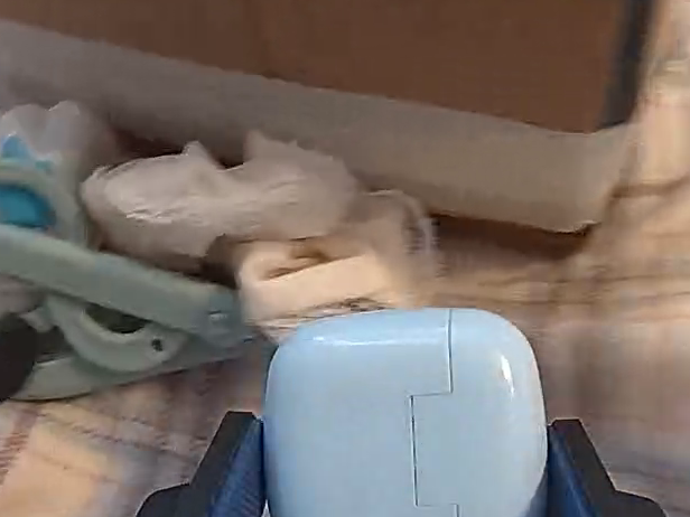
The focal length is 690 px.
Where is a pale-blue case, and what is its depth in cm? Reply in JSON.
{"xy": [404, 454], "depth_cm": 10.6}
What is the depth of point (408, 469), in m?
0.106
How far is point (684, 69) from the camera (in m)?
0.218
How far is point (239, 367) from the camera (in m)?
0.181
